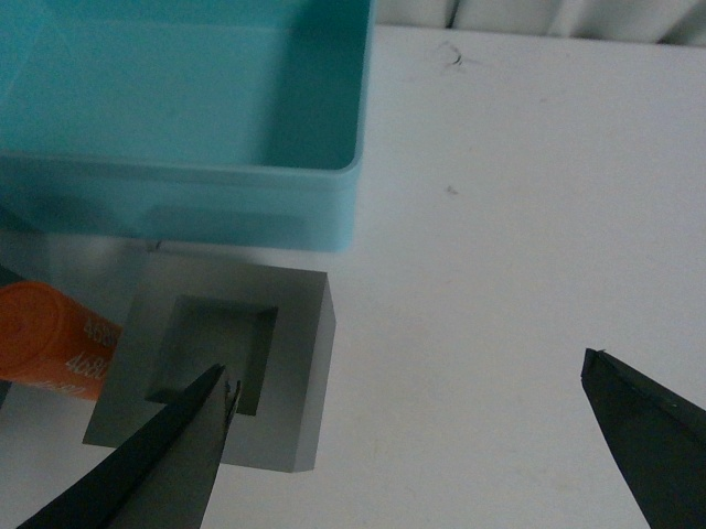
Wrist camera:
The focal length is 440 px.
1. True or false: from the camera, it is false that the square hollow near (210, 331) is right of the cylinder near (57, 346)?
False.
2. Sweeping across the image from its left edge, which of the square hollow near (210, 331) or the cylinder near (57, 346) would the gripper draw level with first?
The cylinder.
3. If the image is split into two equal columns numbered 0 and 1 from the right, which holds the box near (180, 120), column 0 or column 1?
Column 1.
